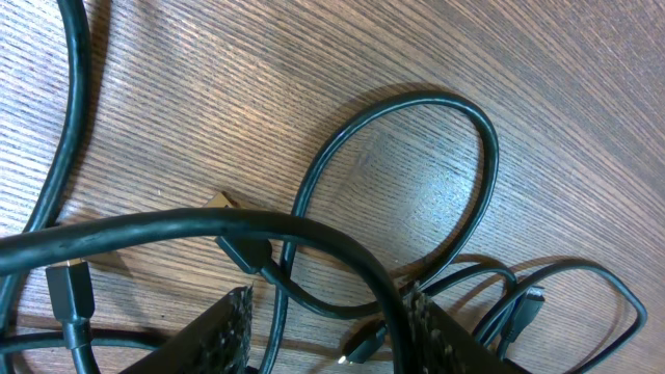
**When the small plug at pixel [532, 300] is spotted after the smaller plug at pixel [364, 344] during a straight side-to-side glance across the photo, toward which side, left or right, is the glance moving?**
Right.

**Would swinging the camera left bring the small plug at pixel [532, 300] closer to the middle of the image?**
No.

